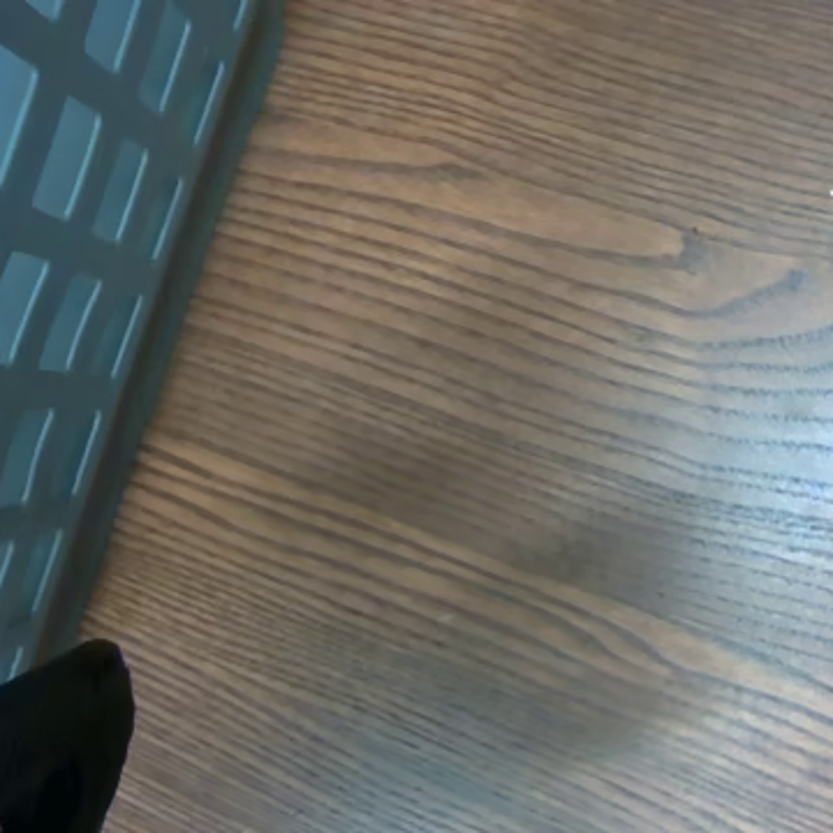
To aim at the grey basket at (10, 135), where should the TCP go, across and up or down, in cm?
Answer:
left: 10; up: 6
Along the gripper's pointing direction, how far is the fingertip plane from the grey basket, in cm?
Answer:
9
